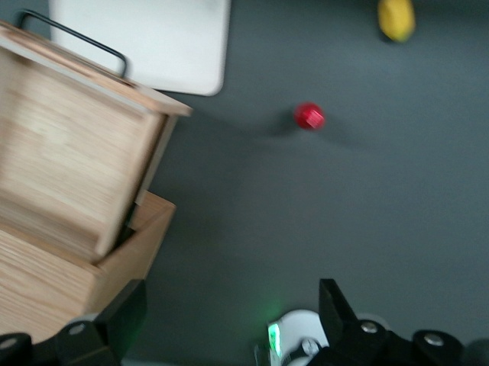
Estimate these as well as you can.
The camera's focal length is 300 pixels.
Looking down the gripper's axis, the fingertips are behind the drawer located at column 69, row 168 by 11.1 inches.
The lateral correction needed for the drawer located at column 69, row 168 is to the left.
